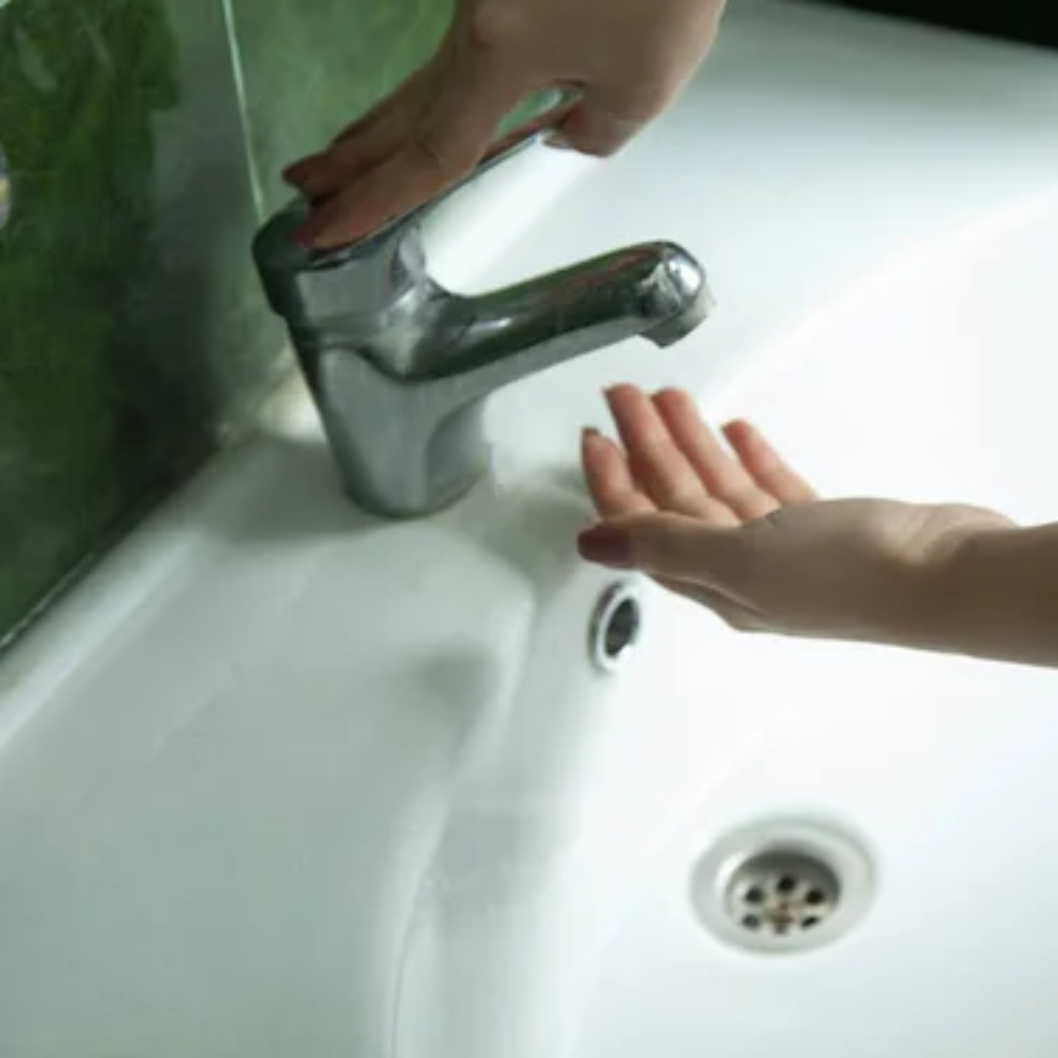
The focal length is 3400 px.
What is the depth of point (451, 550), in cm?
116.1
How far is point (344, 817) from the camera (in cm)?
106.5
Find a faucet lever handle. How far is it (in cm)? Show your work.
Position in the image: (375, 251)
Opposite edges: (271, 305), (578, 97)
Size in pixels = √((578 - 271)² + (305 - 97)²) = 371 px
Real size ≈ 11.9 cm
Distance from the camera = focal length × real size / size in pixels = 3400 × 11.9 / 371 = 109.1 cm
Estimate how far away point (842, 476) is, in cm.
129.5
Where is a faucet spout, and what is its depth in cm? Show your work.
Position in the image: (445, 347)
Opposite edges: (305, 370), (710, 296)
Size in pixels = √((710 - 305)² + (370 - 296)²) = 412 px
Real size ≈ 13.5 cm
Distance from the camera = focal length × real size / size in pixels = 3400 × 13.5 / 412 = 111.4 cm
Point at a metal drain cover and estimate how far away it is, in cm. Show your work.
Position in the image: (783, 884)
Opposite edges: (693, 896), (873, 876)
Size in pixels = √((873 - 693)² + (896 - 876)²) = 181 px
Real size ≈ 6.6 cm
Distance from the camera = focal length × real size / size in pixels = 3400 × 6.6 / 181 = 124.0 cm
